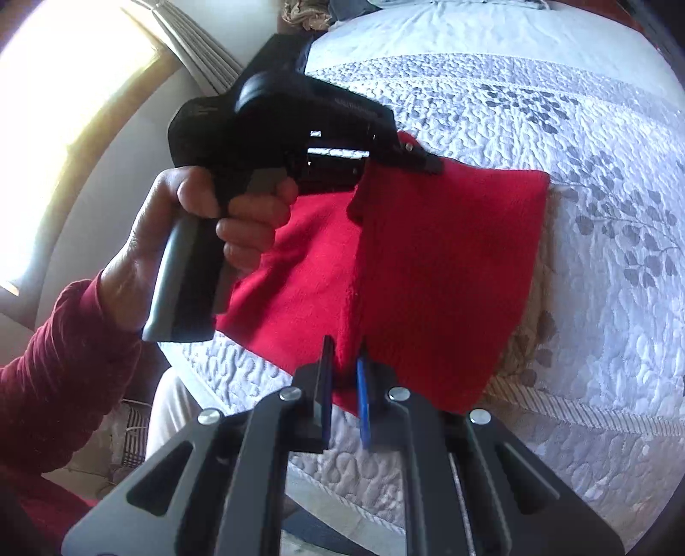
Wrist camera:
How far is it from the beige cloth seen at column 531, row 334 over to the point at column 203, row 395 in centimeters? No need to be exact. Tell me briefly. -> Just about 40 centimetres.
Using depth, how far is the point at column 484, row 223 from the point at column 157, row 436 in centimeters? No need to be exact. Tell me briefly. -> Estimated: 56 centimetres.
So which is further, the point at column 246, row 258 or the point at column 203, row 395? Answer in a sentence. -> The point at column 203, row 395 lies farther out.
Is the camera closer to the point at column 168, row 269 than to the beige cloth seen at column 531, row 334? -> Yep.
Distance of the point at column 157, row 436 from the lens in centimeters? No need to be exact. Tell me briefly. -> About 31 centimetres.
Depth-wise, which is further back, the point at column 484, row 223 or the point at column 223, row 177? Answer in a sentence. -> My answer is the point at column 484, row 223.
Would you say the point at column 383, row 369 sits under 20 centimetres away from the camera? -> Yep.
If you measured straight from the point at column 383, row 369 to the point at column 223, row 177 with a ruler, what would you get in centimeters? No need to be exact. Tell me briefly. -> Somewhere around 13 centimetres.
